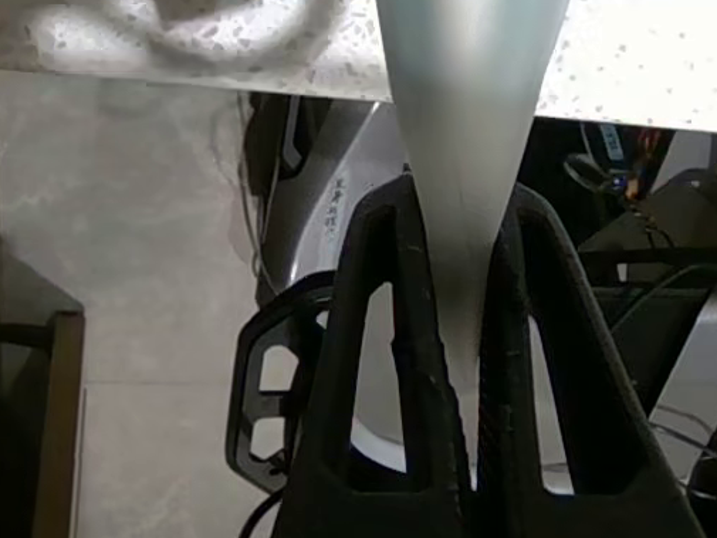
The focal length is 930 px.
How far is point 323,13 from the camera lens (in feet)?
0.877

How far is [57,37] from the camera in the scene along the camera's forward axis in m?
0.258

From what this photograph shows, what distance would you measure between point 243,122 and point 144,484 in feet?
2.322

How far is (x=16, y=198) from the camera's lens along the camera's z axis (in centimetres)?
124.0

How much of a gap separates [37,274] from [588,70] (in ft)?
3.780

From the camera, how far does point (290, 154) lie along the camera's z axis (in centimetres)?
104.6

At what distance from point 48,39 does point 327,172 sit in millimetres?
780

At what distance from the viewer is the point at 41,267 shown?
4.306 ft

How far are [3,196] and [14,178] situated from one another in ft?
0.101

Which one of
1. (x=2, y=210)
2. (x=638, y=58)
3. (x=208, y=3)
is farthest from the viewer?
(x=2, y=210)

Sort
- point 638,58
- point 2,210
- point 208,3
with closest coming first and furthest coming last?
point 208,3 → point 638,58 → point 2,210

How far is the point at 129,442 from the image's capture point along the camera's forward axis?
1.548 metres

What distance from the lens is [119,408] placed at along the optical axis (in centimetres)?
149.7

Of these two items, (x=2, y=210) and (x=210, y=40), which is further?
(x=2, y=210)

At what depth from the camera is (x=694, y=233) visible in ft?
1.890

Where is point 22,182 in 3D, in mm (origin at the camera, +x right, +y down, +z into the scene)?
(-443, -115, 1229)

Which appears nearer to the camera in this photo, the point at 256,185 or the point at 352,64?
the point at 352,64

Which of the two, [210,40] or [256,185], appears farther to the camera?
[256,185]

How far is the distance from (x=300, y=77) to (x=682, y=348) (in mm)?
299

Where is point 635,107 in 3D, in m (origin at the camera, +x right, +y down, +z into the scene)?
(0.094, -0.055, 0.307)

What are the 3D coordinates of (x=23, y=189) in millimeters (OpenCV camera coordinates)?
(-444, -107, 1237)

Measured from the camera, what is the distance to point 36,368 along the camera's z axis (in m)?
1.354

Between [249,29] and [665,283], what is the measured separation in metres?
0.287
